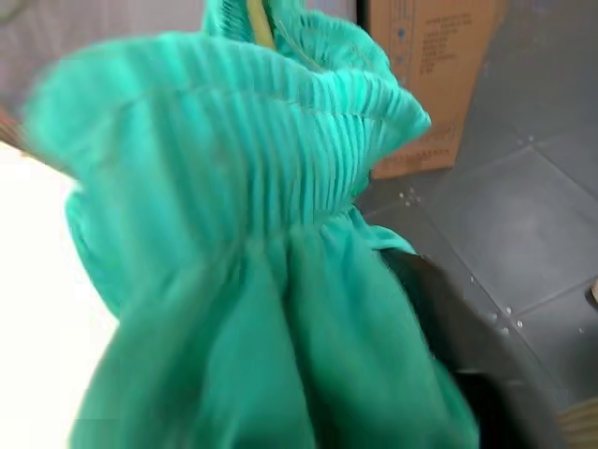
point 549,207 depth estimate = 929 millimetres
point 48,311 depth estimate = 351 millimetres
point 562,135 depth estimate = 1058 millimetres
